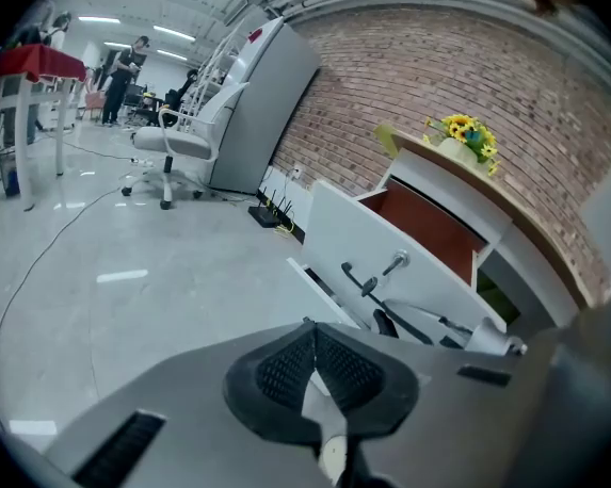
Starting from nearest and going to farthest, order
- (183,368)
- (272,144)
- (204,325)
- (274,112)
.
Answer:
(183,368) < (204,325) < (274,112) < (272,144)

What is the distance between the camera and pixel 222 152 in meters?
1.11

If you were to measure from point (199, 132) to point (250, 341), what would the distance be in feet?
3.79

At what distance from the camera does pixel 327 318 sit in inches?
10.15

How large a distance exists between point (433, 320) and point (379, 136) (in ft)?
1.34

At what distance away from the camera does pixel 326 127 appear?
42.51 inches

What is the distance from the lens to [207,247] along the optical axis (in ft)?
2.43

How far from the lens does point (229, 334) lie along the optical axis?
47.6 cm

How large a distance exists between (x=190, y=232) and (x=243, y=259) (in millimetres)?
326

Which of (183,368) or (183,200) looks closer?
(183,368)

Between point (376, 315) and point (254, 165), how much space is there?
61.30 inches

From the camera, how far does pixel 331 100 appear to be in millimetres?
1026

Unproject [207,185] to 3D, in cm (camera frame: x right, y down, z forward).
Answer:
(-83.8, -49.3, 121.6)

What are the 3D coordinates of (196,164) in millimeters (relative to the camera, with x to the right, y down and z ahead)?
(-1028, -744, 1268)

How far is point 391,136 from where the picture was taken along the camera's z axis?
32.4 cm

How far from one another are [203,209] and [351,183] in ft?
3.32

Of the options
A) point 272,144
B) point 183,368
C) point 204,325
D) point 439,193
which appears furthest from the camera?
point 272,144

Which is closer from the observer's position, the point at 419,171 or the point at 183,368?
the point at 183,368

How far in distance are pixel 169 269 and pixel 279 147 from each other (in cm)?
140.0

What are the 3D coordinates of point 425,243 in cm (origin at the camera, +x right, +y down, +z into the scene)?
(29.2, -0.1, 33.4)

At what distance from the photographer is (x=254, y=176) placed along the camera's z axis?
57.27 inches

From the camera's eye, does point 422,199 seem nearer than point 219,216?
Yes

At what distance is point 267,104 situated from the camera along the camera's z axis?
3.428 feet
